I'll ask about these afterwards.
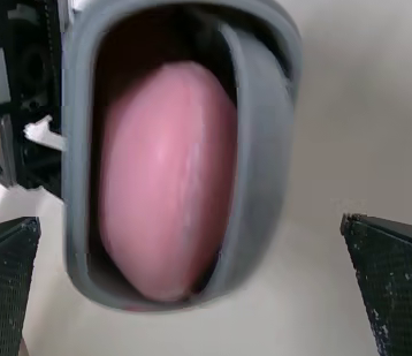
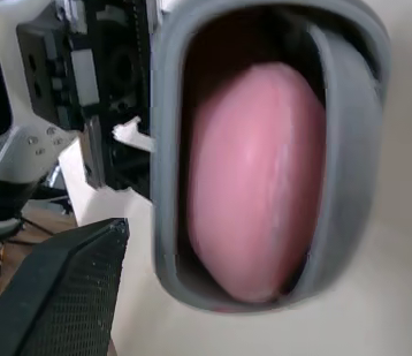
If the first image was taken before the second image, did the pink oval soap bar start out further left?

yes

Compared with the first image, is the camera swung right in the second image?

no

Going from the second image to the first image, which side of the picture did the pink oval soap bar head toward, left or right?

left

